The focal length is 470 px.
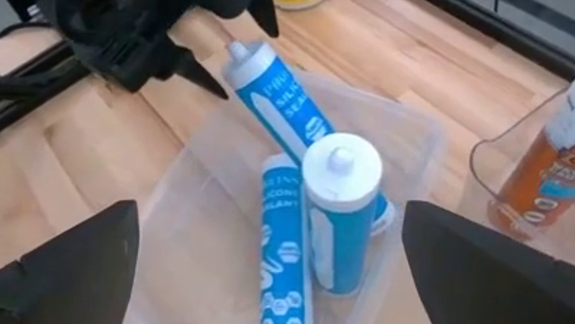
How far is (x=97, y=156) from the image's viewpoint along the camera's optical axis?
1.859ft

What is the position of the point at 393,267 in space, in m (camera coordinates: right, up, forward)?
(0.100, -0.101, 0.470)

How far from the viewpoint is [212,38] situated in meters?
0.659

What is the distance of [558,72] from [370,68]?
0.213m

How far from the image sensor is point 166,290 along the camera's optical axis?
0.473m

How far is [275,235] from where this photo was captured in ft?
1.456

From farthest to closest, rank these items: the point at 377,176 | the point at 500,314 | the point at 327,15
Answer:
the point at 327,15
the point at 377,176
the point at 500,314

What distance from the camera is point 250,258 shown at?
1.594 feet

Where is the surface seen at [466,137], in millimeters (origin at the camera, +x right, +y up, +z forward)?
(197, 28, 545)

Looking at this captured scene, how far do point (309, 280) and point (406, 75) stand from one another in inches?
11.87

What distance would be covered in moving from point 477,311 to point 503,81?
21.90 inches

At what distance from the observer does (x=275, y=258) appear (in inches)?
16.99

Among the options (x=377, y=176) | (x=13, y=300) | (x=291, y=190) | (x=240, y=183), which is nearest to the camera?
(x=13, y=300)

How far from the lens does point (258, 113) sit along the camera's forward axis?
396mm

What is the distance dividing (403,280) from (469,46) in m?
0.320

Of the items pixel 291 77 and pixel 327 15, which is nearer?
pixel 291 77

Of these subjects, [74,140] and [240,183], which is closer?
[240,183]

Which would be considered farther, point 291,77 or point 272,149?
point 272,149

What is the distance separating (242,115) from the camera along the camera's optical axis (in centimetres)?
58.2

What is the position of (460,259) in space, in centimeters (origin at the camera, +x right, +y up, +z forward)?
(3.1, -1.8, 9.0)

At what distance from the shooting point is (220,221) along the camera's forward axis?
20.08 inches

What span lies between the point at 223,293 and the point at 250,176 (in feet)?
0.444

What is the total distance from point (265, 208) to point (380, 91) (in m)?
0.223
